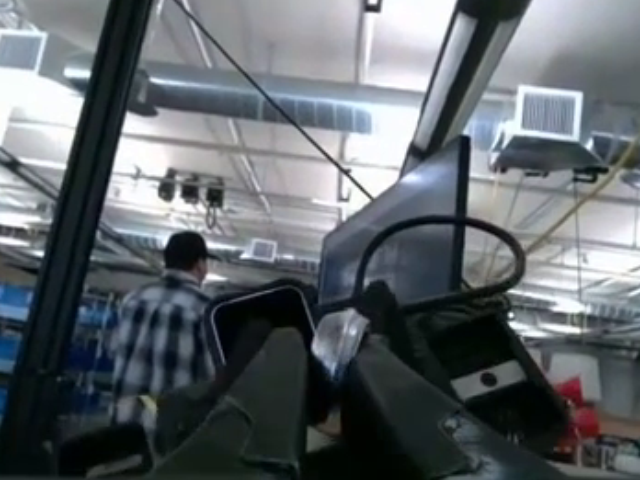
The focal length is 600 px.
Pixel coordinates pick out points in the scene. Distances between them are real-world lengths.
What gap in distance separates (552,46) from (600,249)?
8.161 feet

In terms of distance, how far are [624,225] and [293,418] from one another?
5120mm

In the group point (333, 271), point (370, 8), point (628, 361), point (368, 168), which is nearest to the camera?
point (333, 271)

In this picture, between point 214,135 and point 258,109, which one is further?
point 214,135

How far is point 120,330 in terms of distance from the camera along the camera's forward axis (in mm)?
2428

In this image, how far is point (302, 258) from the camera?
5.289 m

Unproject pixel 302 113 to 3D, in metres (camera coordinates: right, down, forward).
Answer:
(-0.106, -0.705, 3.345)

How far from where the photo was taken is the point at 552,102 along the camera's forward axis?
317.1cm

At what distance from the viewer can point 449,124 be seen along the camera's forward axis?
246.8cm

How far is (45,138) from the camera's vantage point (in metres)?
4.326

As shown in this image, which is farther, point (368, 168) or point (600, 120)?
point (368, 168)

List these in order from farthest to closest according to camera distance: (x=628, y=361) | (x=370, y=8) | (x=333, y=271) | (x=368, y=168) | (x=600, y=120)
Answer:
(x=628, y=361) > (x=368, y=168) > (x=600, y=120) > (x=370, y=8) > (x=333, y=271)

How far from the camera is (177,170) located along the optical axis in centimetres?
501.6

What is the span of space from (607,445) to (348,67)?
2.253 metres

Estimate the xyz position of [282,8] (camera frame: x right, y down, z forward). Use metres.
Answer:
(-0.198, -1.169, 3.028)

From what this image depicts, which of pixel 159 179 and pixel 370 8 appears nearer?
pixel 370 8

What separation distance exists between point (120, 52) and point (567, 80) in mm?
3143

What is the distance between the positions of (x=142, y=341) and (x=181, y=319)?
0.591 ft

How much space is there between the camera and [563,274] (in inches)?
202.14

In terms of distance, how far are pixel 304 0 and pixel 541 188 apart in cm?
215.0

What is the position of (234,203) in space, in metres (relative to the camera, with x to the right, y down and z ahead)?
(-0.761, -0.320, 5.200)

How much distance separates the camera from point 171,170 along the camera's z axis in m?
5.024

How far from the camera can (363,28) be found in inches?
121.43
